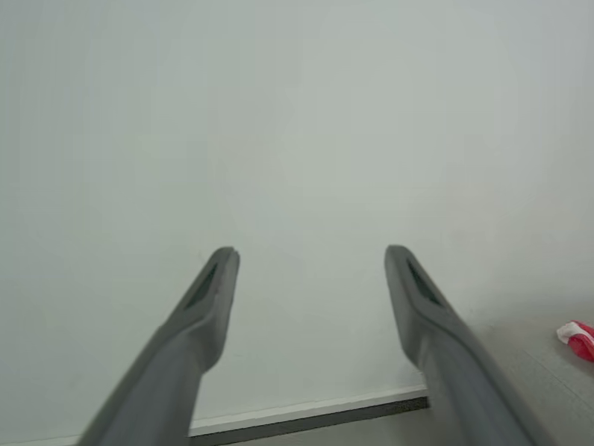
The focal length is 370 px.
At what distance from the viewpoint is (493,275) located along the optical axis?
0.73 m

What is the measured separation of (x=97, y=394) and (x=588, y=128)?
970 mm

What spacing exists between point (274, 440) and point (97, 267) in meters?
0.47

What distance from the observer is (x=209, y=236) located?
0.53 m

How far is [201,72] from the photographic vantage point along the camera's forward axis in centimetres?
44.7

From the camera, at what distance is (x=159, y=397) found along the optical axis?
0.220 ft

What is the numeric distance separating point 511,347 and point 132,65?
67.0 centimetres

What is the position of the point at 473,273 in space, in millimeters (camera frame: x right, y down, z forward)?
(349, 99, 709)

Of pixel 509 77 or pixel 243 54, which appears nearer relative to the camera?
pixel 243 54

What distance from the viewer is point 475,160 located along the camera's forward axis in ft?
2.01

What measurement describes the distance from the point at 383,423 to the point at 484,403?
832 millimetres

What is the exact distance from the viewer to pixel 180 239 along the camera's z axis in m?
0.52

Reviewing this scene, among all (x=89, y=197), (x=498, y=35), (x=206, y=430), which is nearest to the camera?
(x=89, y=197)

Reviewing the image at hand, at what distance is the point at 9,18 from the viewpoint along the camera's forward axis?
0.37 m

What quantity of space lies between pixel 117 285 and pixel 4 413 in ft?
0.91

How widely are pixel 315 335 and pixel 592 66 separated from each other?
67.5 centimetres

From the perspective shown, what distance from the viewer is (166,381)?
0.230 ft

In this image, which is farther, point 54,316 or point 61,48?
point 54,316

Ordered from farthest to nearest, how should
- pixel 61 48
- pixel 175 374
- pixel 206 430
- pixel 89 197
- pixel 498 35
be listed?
pixel 206 430, pixel 498 35, pixel 89 197, pixel 61 48, pixel 175 374

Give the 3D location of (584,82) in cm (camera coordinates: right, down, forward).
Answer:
(50.3, -24.6, 61.3)

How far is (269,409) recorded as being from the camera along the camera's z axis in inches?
27.00

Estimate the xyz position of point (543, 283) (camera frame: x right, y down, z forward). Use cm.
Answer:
(54.6, 13.4, 78.2)

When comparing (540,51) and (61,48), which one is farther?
(540,51)
